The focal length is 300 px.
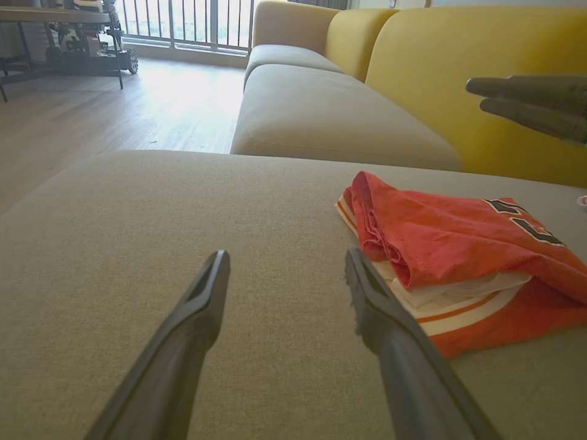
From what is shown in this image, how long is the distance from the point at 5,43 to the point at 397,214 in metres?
3.025

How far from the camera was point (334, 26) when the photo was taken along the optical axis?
209.2 centimetres

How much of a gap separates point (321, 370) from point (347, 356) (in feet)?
0.072

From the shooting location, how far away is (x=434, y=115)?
2.955 ft

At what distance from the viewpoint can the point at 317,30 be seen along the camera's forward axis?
230.7 cm

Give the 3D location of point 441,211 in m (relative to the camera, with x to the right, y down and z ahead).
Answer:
(0.145, -0.008, 0.295)

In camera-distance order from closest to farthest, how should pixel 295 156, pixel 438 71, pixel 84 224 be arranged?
pixel 84 224 < pixel 295 156 < pixel 438 71

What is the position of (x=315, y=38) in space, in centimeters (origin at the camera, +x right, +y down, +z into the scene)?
(17.8, -146.4, 233.1)

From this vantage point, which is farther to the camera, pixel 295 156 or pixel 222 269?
pixel 295 156

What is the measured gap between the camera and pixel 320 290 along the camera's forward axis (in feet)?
0.827

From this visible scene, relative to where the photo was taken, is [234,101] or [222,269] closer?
[222,269]

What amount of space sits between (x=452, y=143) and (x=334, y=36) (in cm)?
166.0

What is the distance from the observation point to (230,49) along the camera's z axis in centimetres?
327.0

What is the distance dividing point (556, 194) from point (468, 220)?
322 mm

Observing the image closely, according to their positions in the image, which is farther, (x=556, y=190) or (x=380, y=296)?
(x=556, y=190)

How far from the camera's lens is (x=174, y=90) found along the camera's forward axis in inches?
84.05

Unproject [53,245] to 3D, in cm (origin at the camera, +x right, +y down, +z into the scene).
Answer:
(-22.3, 2.4, 26.4)

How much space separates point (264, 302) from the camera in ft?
0.778

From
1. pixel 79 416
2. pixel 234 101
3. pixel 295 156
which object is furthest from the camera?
pixel 234 101

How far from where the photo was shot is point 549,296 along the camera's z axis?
25.7 cm

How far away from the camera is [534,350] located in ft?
0.775

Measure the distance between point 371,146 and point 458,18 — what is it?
59.1 centimetres

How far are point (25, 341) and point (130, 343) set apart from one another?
0.071 meters
